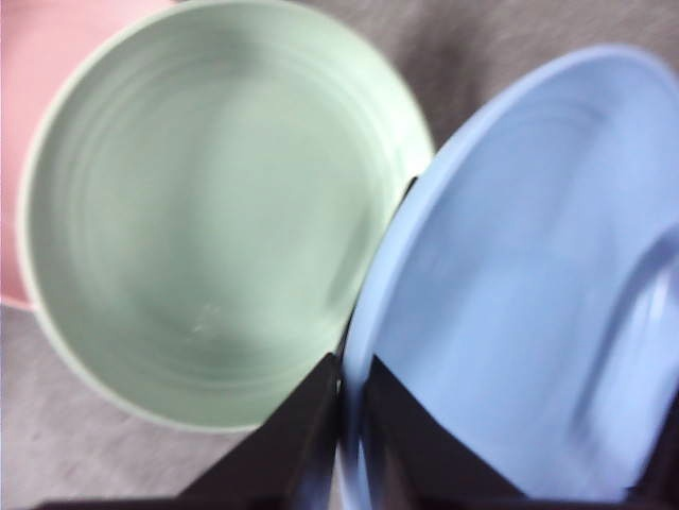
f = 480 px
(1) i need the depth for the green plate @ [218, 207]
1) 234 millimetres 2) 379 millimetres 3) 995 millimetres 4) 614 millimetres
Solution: 1)
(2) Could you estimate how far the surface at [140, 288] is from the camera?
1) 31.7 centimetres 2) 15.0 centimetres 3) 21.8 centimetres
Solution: 3)
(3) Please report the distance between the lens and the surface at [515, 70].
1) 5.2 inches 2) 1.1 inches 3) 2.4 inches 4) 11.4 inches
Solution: 4)
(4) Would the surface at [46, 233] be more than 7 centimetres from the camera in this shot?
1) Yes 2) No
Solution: 1)
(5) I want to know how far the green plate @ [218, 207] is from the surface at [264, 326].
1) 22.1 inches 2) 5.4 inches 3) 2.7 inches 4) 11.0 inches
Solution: 3)
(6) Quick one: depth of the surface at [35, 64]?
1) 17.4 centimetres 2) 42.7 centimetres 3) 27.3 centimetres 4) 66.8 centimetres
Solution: 3)
